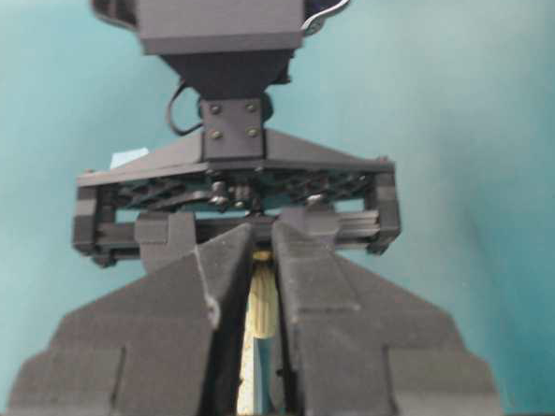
### Which of the spot at pixel column 271, row 2 and the spot at pixel column 539, row 331 is at the front, depth-wise?
The spot at pixel column 271, row 2 is in front.

### Checking: how far is the spot at pixel column 449, row 55 from the spot at pixel column 53, row 157? [centimetres] Round it.
Straight line: 35 centimetres.

### Please report the distance between the lens and the spot at pixel column 53, row 157. [centimetres] Round it.
About 44 centimetres from the camera.

